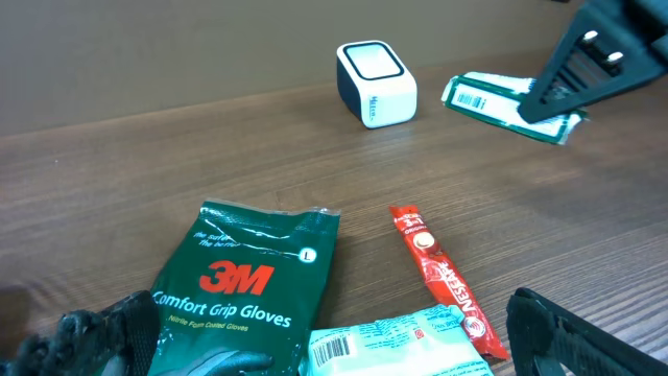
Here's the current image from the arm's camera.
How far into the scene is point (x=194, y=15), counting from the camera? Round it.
0.49 m

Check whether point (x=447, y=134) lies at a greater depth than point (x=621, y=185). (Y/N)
Y

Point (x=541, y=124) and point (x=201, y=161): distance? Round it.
0.37 m

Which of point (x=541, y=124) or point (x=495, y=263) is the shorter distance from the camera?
point (x=541, y=124)

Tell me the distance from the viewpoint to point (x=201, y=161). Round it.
0.43 m

